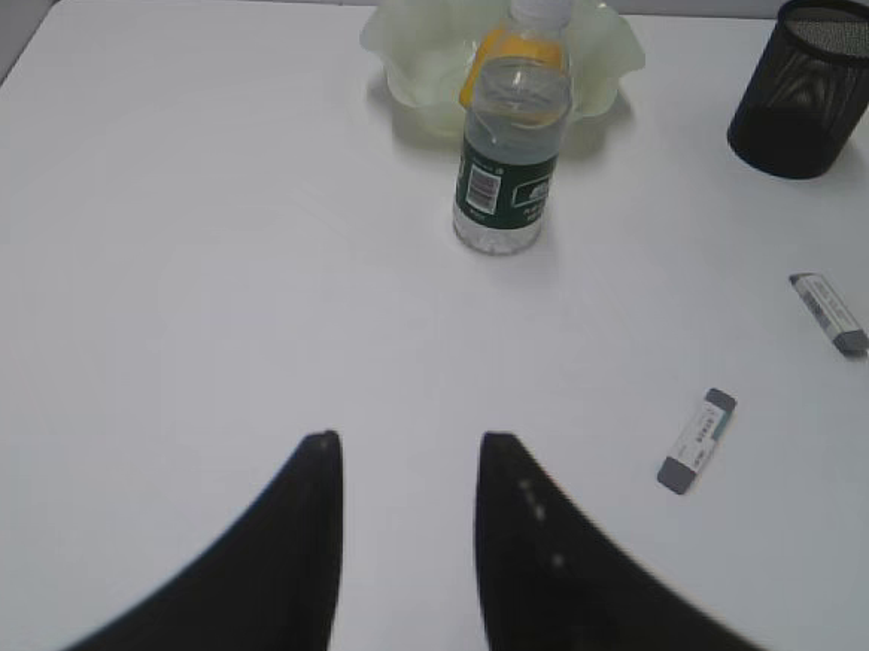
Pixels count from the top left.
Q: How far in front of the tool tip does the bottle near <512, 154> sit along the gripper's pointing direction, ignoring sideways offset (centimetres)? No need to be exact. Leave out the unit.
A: 31
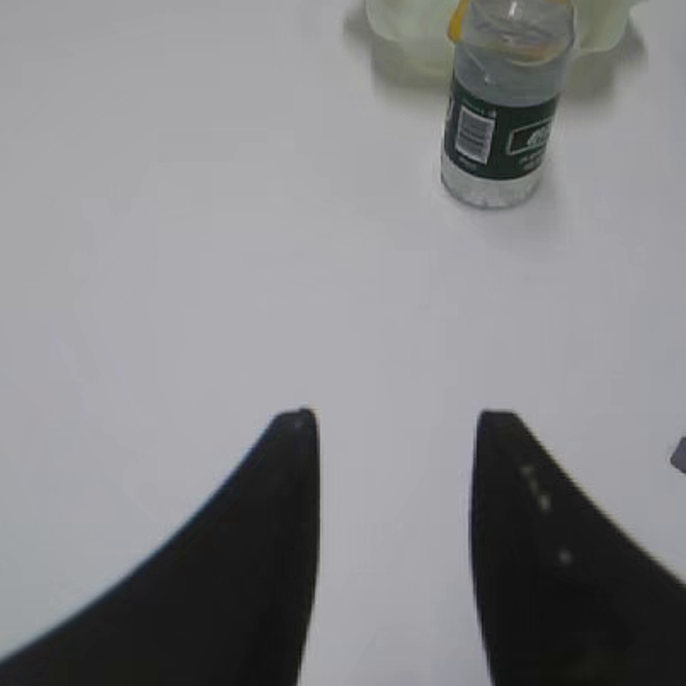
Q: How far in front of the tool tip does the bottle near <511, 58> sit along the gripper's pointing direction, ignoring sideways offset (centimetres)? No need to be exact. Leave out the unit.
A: 31
